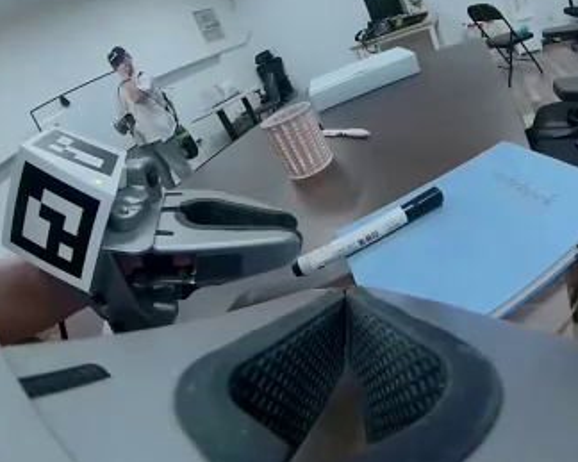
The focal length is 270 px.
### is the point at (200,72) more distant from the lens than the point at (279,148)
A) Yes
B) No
A

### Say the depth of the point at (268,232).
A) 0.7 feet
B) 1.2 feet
A

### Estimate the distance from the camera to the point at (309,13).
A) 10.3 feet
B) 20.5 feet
A

